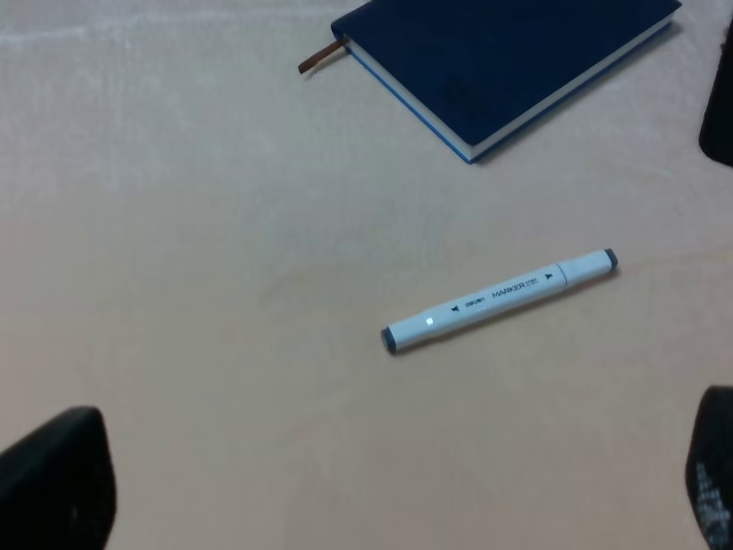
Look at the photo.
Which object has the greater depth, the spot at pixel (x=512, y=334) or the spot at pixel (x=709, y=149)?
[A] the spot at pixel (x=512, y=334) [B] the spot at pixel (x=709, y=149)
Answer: [B]
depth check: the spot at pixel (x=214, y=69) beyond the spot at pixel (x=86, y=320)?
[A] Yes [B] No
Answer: [A]
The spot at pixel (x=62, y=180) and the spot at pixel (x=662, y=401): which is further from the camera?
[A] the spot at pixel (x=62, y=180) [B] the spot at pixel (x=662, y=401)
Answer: [A]
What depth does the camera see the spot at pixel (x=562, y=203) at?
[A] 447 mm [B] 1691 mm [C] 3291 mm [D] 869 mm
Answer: [A]
